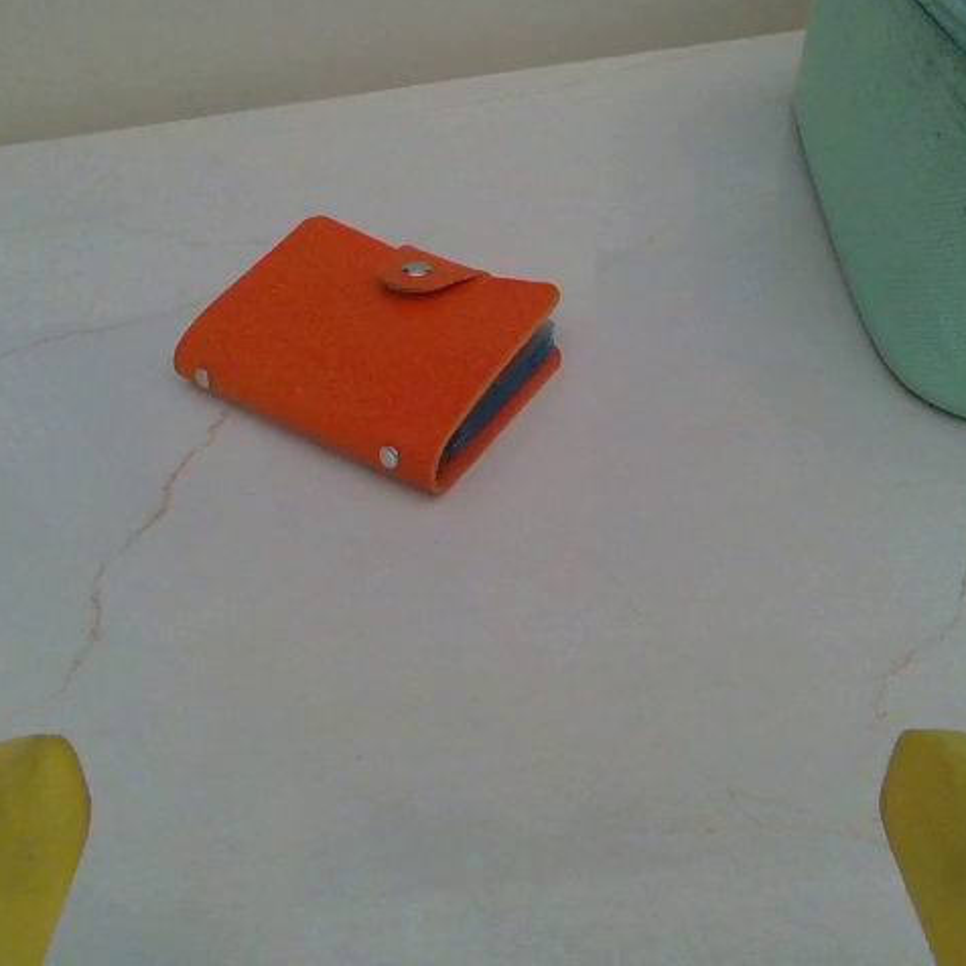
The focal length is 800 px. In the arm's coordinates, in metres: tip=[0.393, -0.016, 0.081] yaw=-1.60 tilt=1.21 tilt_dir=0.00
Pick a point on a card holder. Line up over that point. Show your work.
Card holder: at (400, 356)
Going straight down, the gripper lands at: (518, 930)
Gap right in the image ≈ -0.025 m
Gap up in the image ≈ 0.141 m
Image right, in the arm's axes = (cos(yaw), sin(yaw)) = (cos(-1.60), sin(-1.60)) = (-0.029, -1.000)
Image up, in the arm's axes = (-sin(yaw), cos(yaw)) = (1.000, -0.029)
Move = gap right · image right + gap up · image up = -0.025 · (-0.029, -1.000) + 0.141 · (1.000, -0.029) = (0.142, 0.021) m
Goal = tip + move = (0.393, -0.016) + (0.142, 0.021) = (0.535, 0.005) m
Distance to move = √(0.142² + 0.021²) = 0.144 m
Lined up to begin with (within 0.02 m)? 0.144 ≥ 0.02, so no
